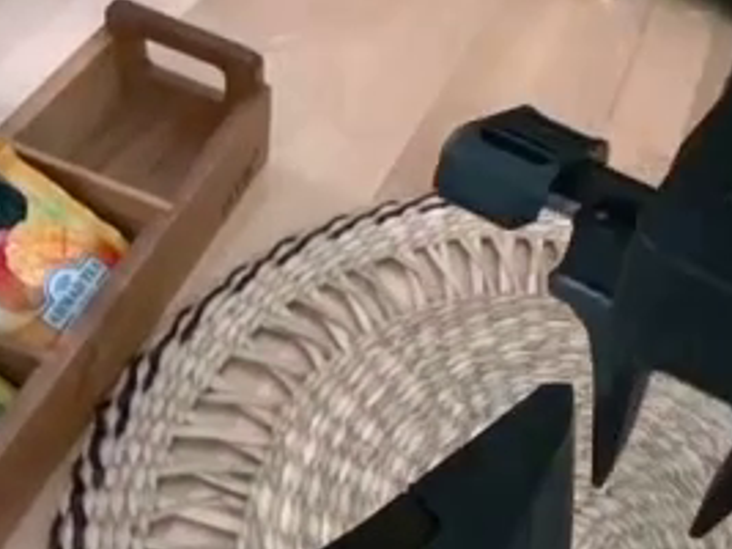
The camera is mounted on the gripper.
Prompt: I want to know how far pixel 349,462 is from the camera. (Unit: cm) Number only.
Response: 36.7

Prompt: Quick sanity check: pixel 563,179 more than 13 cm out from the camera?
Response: yes

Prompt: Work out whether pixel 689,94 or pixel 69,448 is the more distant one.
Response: pixel 689,94

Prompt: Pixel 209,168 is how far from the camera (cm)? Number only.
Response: 39.3

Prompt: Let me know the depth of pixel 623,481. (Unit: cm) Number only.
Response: 37.3

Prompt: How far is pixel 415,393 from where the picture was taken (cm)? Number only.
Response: 38.8

